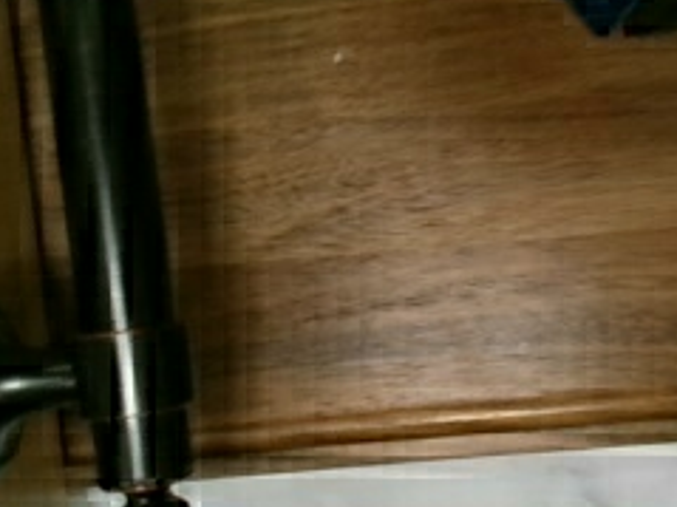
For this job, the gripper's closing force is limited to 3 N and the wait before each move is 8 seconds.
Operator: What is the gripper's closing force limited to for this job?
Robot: The gripper's closing force is limited to 3 N.
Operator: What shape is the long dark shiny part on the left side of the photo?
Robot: A long cylinder
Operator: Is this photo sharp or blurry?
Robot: It is blurry, with little fine detail visible.
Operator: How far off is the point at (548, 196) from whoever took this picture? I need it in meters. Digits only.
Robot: 0.262
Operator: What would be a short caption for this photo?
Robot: Dark metal bar against a wooden panel
